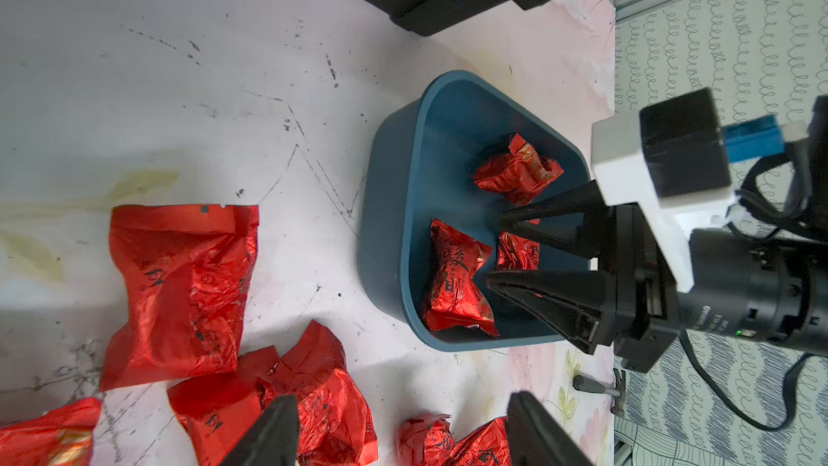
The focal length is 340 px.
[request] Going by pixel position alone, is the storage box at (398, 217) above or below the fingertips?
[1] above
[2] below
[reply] [1]
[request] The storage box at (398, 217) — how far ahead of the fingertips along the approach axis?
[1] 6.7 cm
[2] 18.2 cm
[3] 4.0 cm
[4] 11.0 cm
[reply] [4]
